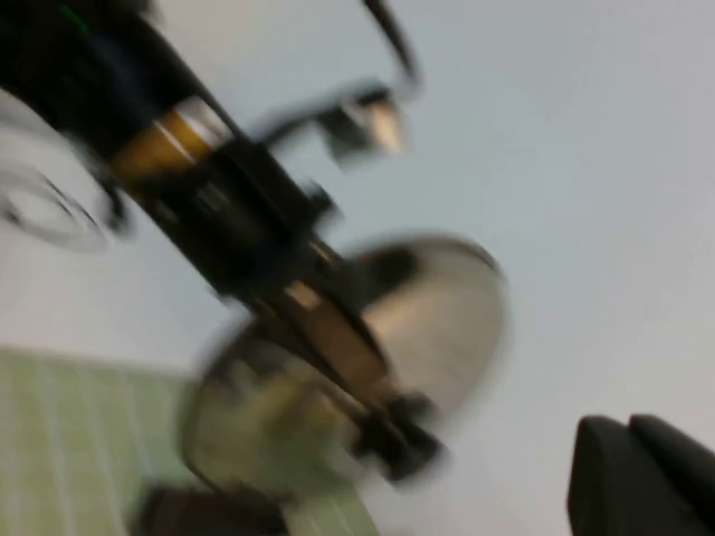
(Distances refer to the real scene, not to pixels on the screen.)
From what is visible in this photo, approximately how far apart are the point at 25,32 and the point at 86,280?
26.42 inches

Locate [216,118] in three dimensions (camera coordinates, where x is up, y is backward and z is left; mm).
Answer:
(66, -274, 56)

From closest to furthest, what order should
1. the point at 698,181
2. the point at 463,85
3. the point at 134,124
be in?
the point at 134,124 → the point at 698,181 → the point at 463,85

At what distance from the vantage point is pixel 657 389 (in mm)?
590

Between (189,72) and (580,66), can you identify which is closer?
(189,72)

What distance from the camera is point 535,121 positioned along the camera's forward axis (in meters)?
0.69

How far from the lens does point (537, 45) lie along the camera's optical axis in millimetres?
699

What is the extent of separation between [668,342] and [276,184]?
0.44 metres

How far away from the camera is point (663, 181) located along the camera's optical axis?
0.61 meters

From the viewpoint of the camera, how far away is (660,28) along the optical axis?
628 mm

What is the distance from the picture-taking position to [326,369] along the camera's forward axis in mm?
324

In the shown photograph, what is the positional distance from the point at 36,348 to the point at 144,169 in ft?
1.71

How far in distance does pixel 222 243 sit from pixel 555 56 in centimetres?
52.9

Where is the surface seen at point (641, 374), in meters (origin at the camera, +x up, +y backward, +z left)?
(-0.081, -0.599, -0.251)

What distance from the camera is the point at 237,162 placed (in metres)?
0.27

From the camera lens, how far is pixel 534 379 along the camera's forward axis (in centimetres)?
65.8
